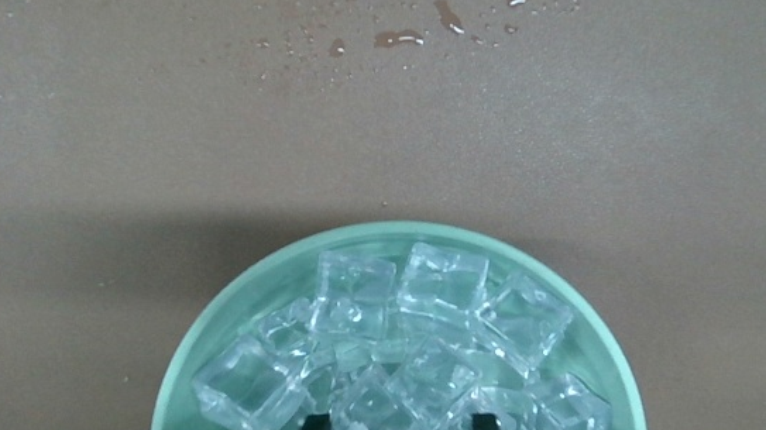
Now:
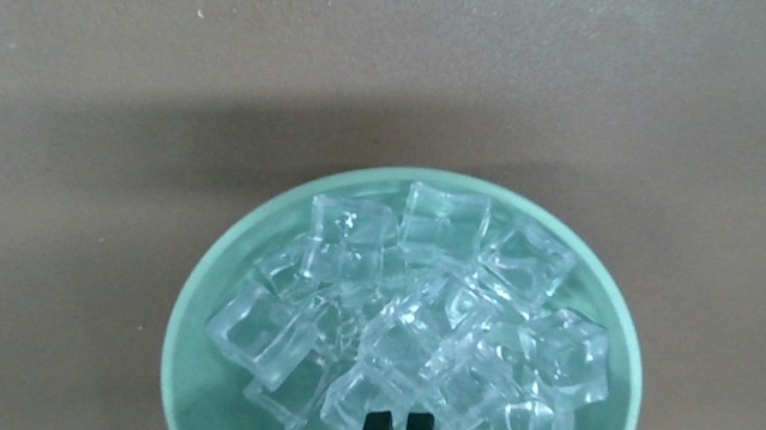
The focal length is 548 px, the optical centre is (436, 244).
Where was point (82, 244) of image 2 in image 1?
[82, 288]
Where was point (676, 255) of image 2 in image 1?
[672, 333]
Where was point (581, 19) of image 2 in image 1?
[582, 104]
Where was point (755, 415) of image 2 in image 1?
out of view
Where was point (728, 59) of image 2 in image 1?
[717, 148]
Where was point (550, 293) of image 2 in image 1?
[548, 352]
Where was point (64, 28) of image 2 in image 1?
[103, 83]
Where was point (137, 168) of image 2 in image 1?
[150, 216]
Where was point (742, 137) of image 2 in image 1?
[733, 221]
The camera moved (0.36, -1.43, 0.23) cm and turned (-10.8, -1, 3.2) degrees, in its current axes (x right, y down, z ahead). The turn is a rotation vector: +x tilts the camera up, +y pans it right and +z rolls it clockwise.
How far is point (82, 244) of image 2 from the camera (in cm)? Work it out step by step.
Same point in image 1: (82, 288)
Lens distortion: small
Without the rotation = (82, 288) rotated by (10.8, 1, -3.2) degrees = (96, 204)
Shift in y = 204 - 244 = -40 px
Pixels from centre = 204 - 244 = -40 px
Depth = (focal length * move down - pixels from centre * move ahead) / shift = (548 * (-1.43) - (-40) * 0.23) / (-40) = (-783.64 - (-9.2)) / (-40) = -774.44 / (-40) = 19.4 cm
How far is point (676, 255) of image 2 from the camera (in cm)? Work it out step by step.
Same point in image 1: (672, 333)
Lens distortion: small
Without the rotation = (672, 333) rotated by (10.8, 1, -3.2) degrees = (683, 216)
Shift in y = 216 - 255 = -39 px
Pixels from centre = 216 - 244 = -28 px
Depth = (focal length * move down - pixels from centre * move ahead) / shift = (548 * (-1.43) - (-28) * 0.23) / (-39) = (-783.64 - (-6.44)) / (-39) = -777.2 / (-39) = 19.9 cm
